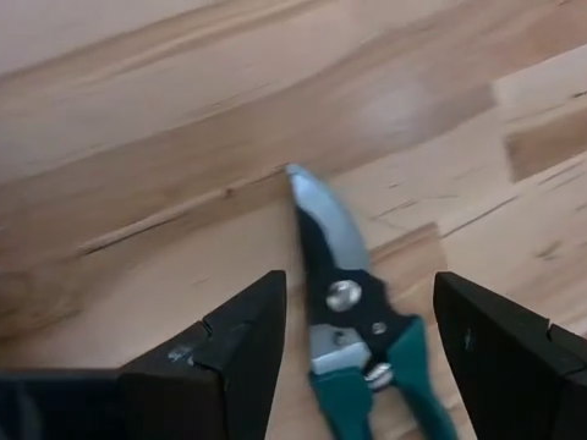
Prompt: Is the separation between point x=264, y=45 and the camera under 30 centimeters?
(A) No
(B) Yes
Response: (B)

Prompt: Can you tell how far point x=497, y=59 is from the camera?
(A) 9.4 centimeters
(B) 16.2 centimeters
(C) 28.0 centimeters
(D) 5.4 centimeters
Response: (B)

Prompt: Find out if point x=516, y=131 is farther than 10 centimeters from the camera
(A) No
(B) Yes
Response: (B)

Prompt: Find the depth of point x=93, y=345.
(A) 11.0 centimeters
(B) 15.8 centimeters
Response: (B)

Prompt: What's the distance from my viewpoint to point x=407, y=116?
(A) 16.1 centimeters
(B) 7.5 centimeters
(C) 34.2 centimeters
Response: (A)

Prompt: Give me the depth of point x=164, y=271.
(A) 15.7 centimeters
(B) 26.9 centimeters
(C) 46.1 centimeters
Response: (A)

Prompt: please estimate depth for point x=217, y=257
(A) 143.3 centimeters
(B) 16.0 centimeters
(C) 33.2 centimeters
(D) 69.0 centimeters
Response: (B)

